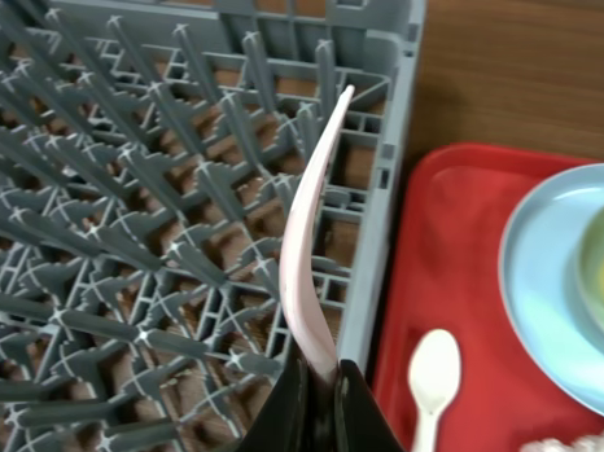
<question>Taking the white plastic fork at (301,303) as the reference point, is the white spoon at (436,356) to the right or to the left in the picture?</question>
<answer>right</answer>
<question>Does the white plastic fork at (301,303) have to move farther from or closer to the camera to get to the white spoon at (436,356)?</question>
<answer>farther</answer>
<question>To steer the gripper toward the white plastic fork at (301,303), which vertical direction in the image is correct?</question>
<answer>up</answer>
